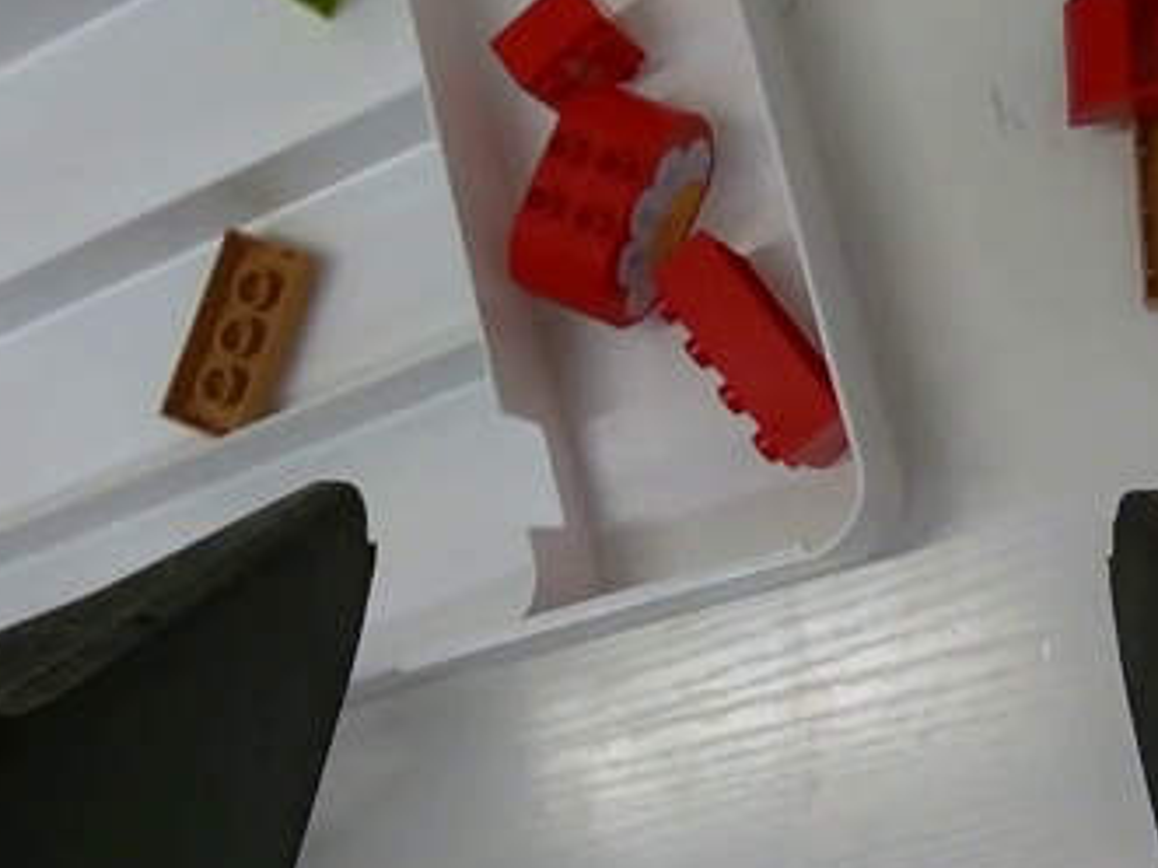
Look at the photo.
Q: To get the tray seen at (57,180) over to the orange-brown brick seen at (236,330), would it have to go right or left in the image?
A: Right.
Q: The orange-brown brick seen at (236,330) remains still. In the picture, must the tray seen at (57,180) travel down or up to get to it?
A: Down.
